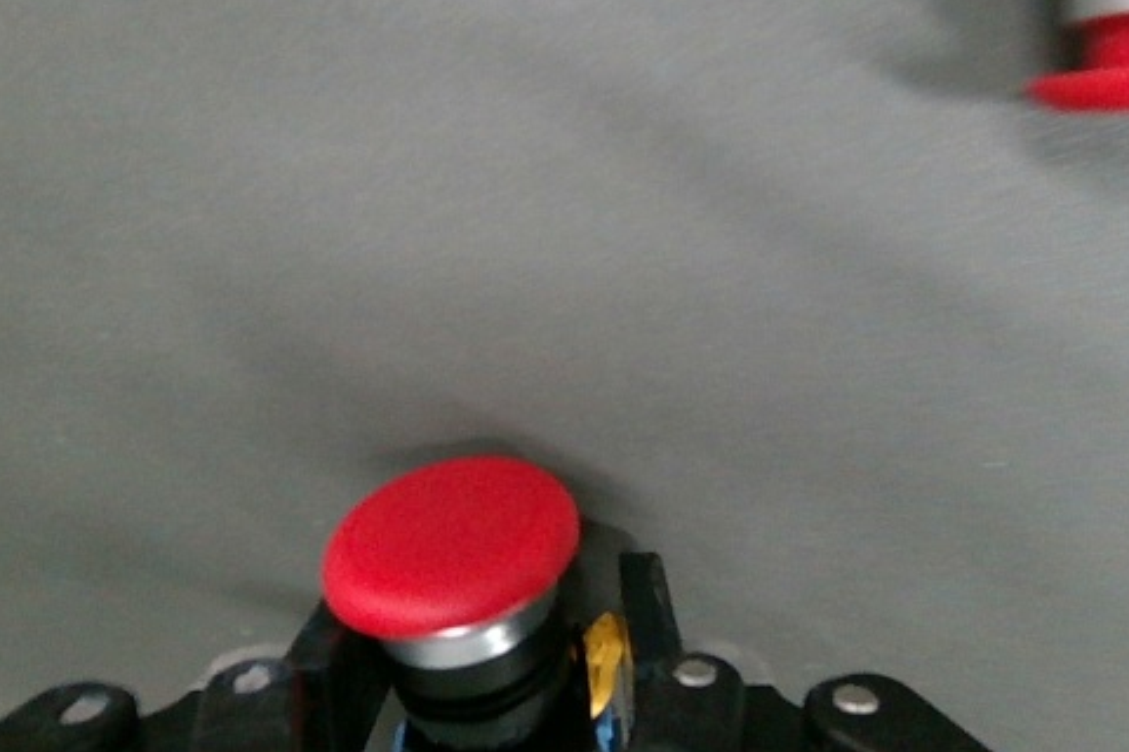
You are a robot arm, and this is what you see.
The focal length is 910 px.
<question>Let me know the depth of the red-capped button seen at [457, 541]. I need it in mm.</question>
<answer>132 mm.</answer>
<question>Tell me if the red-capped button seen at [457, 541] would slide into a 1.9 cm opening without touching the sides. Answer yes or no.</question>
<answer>No</answer>
